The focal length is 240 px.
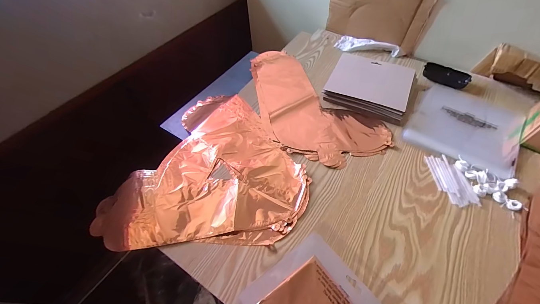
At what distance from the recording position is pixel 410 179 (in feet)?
1.568

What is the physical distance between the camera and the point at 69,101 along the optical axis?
0.676m

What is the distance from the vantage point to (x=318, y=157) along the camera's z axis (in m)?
0.515

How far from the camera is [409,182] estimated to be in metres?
0.474

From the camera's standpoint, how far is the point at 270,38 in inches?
41.87

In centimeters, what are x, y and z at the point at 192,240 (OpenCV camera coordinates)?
(-13.8, 15.8, 42.3)

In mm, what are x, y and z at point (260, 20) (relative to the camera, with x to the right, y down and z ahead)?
(-40, -568, 1020)

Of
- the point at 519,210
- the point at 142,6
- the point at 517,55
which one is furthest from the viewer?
the point at 142,6

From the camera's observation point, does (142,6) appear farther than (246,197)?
Yes

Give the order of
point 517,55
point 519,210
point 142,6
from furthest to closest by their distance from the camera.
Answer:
point 142,6 > point 517,55 > point 519,210

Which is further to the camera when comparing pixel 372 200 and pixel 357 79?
pixel 357 79

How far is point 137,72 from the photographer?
0.808 m

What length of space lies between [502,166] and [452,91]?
23.1cm

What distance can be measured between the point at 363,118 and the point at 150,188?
0.506 m

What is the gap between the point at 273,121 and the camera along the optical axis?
1.939ft

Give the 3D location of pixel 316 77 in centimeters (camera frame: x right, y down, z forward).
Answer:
(13.5, -21.4, 68.6)

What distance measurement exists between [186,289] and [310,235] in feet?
2.234

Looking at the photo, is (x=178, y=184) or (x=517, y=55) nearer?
(x=178, y=184)

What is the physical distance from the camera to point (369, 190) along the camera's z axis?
18.46 inches

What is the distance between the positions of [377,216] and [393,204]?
42 millimetres

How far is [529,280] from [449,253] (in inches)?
4.28

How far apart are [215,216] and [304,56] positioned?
0.565m

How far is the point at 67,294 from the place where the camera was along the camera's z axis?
1.055 metres
